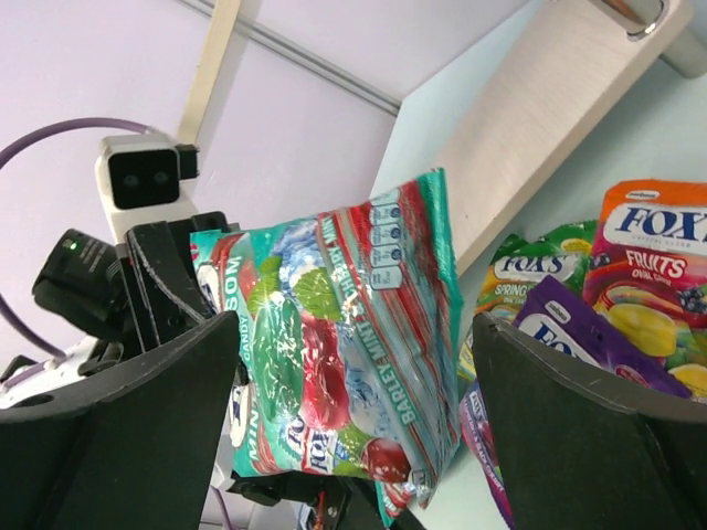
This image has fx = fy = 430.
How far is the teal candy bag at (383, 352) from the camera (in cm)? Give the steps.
Actual size ~ 8.7 cm
Opposite edges: (251, 379), (457, 337)
Apparent size = sqrt((457 - 251)**2 + (379 - 337)**2) = 210 px
Depth = focal length * actual size / apparent size = 430 * 8.7 / 210 = 17.8 cm
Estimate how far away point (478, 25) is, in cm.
70.1
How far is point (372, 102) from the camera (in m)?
1.008
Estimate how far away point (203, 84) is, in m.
0.338
